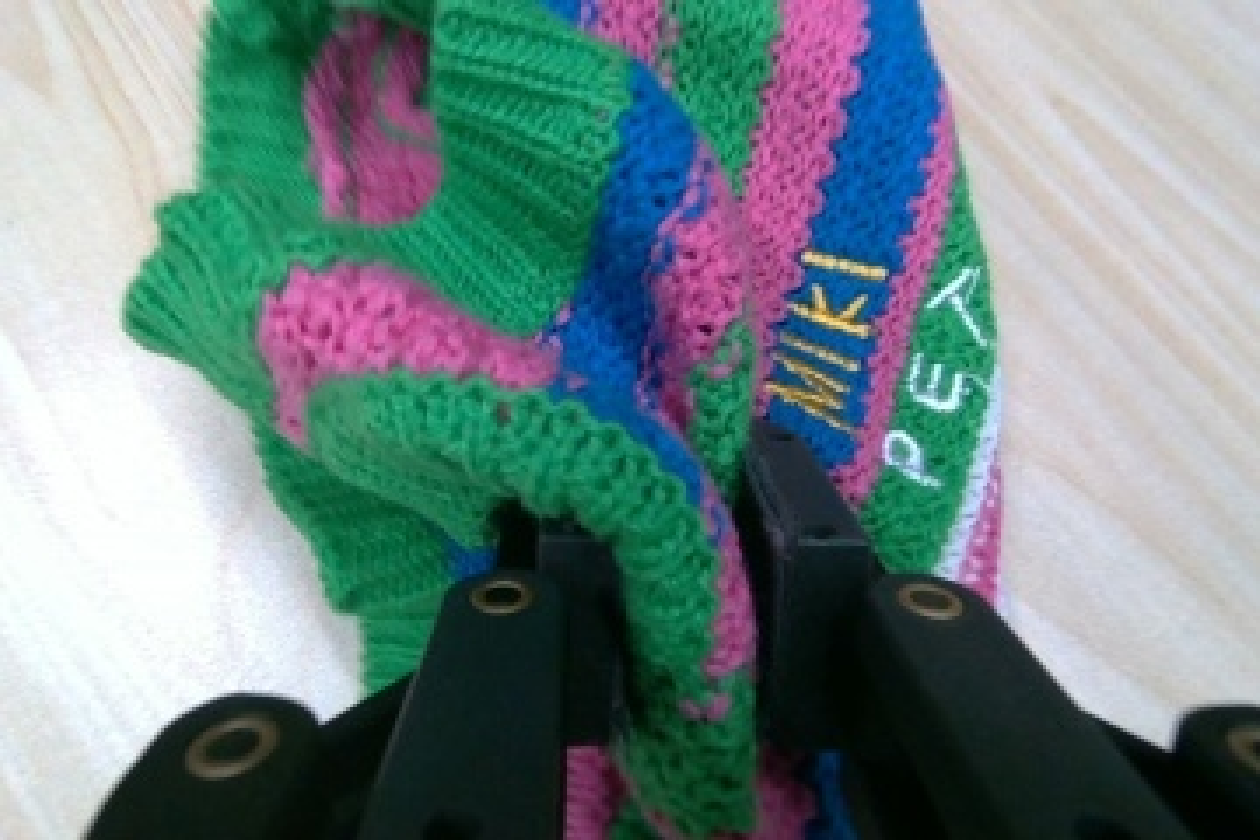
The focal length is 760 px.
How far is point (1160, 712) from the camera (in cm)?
12.5
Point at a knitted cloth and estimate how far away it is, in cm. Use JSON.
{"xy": [694, 264], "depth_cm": 8.4}
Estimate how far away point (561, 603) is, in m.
0.069
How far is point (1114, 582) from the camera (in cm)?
13.0
